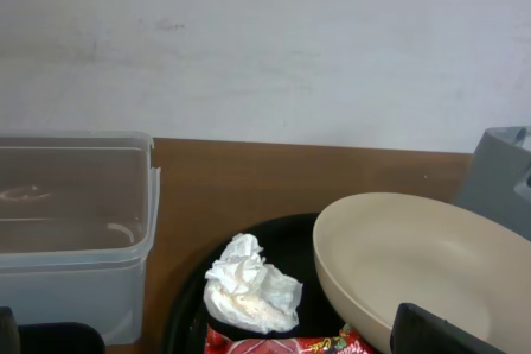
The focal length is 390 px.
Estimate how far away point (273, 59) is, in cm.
57.3
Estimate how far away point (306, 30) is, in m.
0.553
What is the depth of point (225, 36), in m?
0.556
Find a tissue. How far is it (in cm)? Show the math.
Position in the image: (253, 295)
Endpoints: (217, 260), (287, 330)
Size in pixels = sqrt((287 - 217)^2 + (330 - 260)^2) = 99 px
Actual size ≈ 7.6 cm
Distance from the camera = focal length * actual size / size in pixels = 390 * 7.6 / 99 = 29.9 cm
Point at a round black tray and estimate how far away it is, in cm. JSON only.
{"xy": [285, 234], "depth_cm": 41.0}
